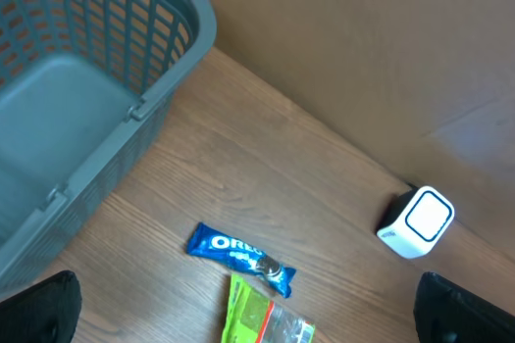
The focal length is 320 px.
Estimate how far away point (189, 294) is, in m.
0.514
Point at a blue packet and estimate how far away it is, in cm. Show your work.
Location: (213, 245)
Endpoints: (192, 237), (289, 281)
Size in the image = √((289 − 192)² + (281 − 237)²) = 107 px
Real size ≈ 17.7 cm
Depth = focal length × real size ÷ size in the image = 320 × 17.7 ÷ 107 = 52.9 cm
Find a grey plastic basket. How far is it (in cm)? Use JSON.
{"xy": [58, 73], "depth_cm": 54.7}
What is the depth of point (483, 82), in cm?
47.0
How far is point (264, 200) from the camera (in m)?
0.603
